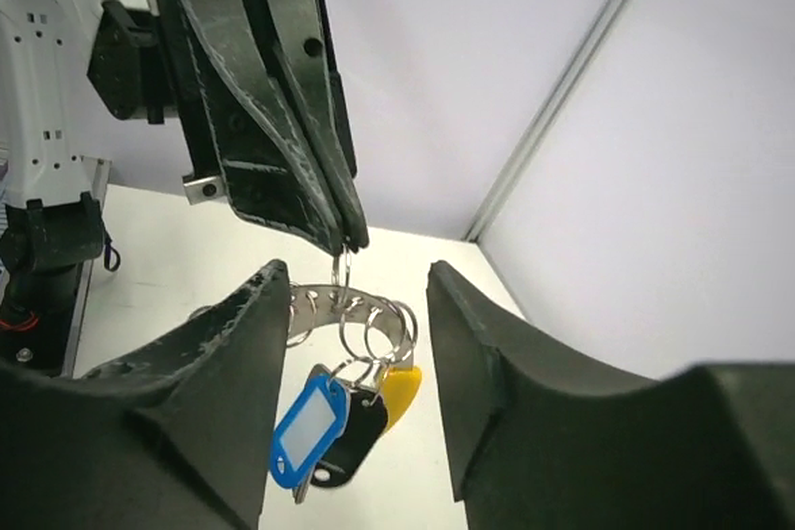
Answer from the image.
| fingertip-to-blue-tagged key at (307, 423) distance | 0.08 m. |
